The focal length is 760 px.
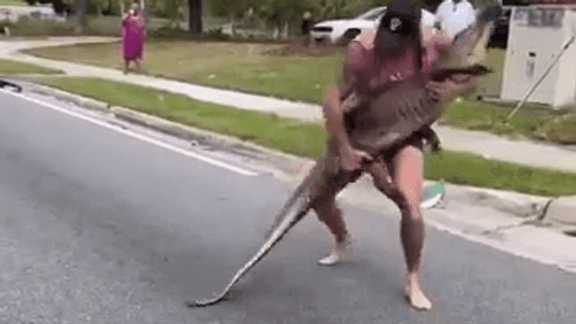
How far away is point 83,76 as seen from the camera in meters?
18.7

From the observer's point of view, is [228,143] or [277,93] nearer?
[228,143]

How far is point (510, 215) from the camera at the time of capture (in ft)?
22.1

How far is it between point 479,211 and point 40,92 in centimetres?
1134

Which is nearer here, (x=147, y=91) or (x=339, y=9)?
(x=147, y=91)

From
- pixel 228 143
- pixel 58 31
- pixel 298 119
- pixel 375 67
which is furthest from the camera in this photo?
pixel 58 31

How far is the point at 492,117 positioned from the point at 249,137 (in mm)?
4211

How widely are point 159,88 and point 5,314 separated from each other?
41.1 ft

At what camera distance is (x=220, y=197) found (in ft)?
23.8

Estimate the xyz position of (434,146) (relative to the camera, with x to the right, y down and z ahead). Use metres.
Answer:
(0.89, -0.09, 4.62)

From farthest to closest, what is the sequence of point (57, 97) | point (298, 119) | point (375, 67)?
point (57, 97), point (298, 119), point (375, 67)

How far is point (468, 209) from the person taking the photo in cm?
691

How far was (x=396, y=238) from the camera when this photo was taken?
599cm

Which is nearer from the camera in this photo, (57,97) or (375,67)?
(375,67)

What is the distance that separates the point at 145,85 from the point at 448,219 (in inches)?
465

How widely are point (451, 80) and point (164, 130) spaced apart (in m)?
7.54

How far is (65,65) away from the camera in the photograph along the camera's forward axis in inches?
885

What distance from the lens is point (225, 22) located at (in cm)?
5431

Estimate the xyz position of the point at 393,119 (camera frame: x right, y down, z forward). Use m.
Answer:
(0.60, -0.24, 4.36)

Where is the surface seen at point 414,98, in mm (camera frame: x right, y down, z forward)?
(714, -358, 4301)

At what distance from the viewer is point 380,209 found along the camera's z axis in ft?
22.9

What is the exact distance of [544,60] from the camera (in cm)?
1287

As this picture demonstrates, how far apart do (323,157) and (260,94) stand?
36.3 feet
